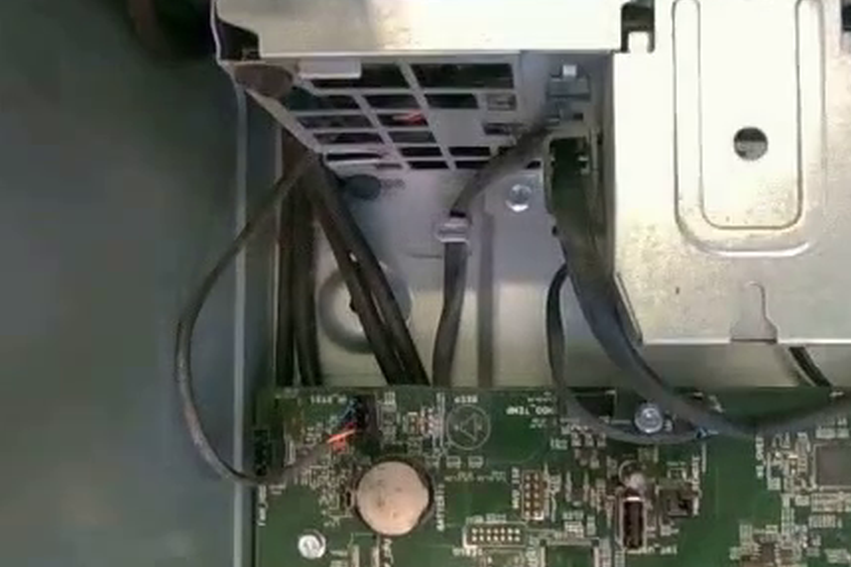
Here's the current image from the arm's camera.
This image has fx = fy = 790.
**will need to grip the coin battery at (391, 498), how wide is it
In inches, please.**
approx. 0.8 inches

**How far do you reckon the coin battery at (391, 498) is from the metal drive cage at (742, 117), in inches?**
approx. 5.3 inches

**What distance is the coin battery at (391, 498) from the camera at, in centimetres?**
approx. 21.4 centimetres

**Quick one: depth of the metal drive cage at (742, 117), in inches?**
approx. 5.5 inches

